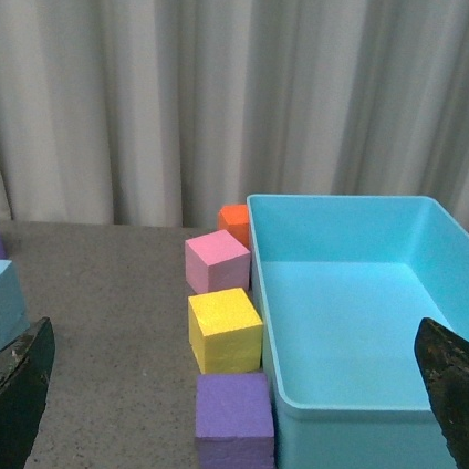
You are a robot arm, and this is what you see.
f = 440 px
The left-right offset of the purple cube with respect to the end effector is 0.024 metres to the right.
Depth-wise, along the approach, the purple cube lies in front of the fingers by 0.132 metres.
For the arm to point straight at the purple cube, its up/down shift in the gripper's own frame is 0.217 metres down.
